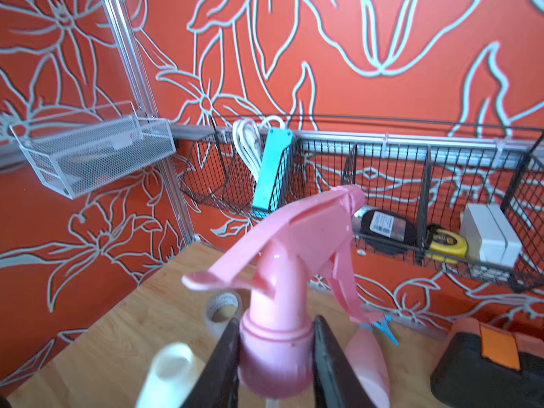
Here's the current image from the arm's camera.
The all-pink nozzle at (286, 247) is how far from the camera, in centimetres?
Around 8.6 centimetres.

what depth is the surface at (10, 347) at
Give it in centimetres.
Estimated at 53.3 centimetres.

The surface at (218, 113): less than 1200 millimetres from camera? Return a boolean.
True

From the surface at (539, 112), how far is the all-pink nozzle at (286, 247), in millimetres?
My estimate is 420 millimetres.

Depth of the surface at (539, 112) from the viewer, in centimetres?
About 28.8 centimetres.

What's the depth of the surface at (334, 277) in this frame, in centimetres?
About 11.9 centimetres from the camera.

